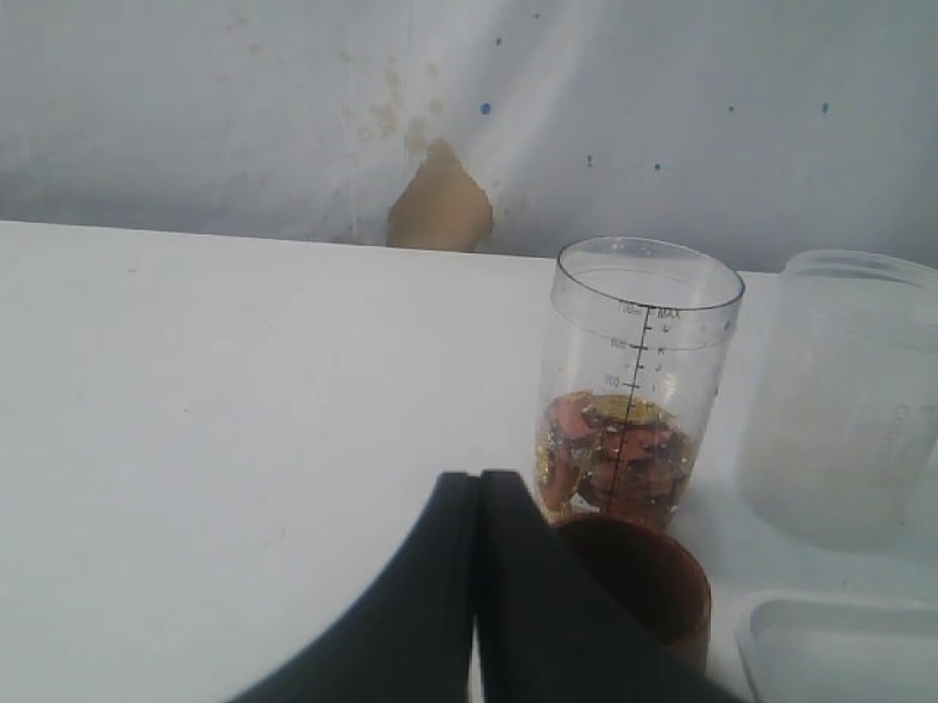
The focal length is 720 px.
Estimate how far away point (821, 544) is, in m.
0.40
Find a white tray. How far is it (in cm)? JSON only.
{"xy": [836, 645], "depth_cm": 33.7}
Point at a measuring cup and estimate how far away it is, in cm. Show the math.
Pixel: (638, 381)
Edges: (541, 372), (715, 394)
Apparent size = sqrt((715 - 541)^2 + (394 - 372)^2) = 175 px
True size: about 8.2 cm
Depth = focal length * true size / apparent size = 720 * 8.2 / 175 = 33.7 cm
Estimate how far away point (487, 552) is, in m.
0.10
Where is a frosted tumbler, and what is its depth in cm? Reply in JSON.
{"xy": [858, 396], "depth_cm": 35.7}
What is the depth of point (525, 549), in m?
0.09
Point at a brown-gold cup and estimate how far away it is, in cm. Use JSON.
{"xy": [652, 579], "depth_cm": 28.9}
